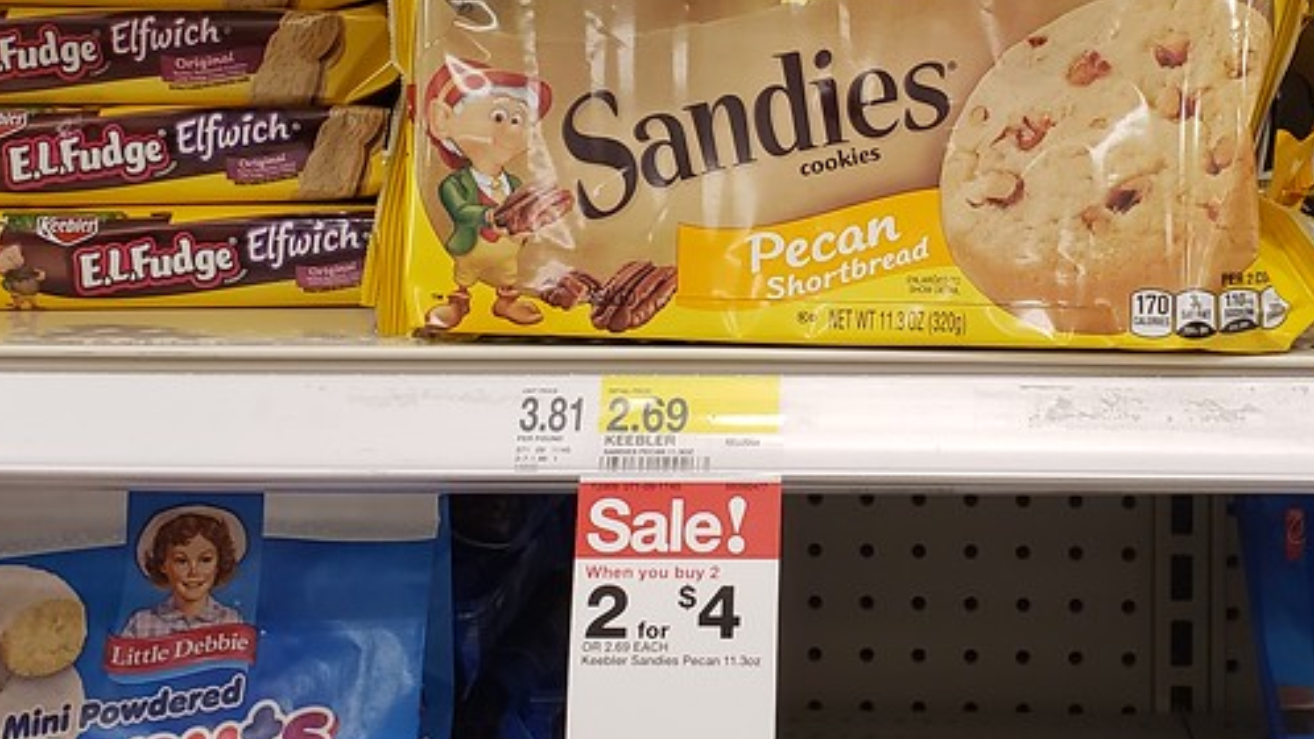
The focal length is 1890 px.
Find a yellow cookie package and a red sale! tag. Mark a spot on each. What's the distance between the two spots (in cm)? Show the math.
Yellow cookie package: at (845, 98), depth ≈ 55.1 cm
Red sale! tag: at (674, 642), depth ≈ 50.6 cm
Difference across the image ≈ 15.4 cm
Depth difference = 55.1 − 50.6 = 4.5 cm
Total distance = √(difference across the image² + depth difference²) = √(15.4² + 4.5²) = 16.0 cm
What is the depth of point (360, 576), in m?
0.601
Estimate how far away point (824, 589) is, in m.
0.817
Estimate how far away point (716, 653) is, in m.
0.504
